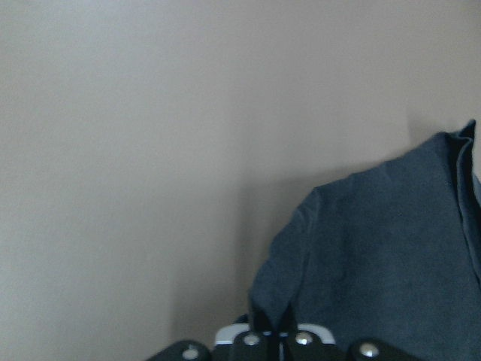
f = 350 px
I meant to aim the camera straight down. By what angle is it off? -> approximately 27°
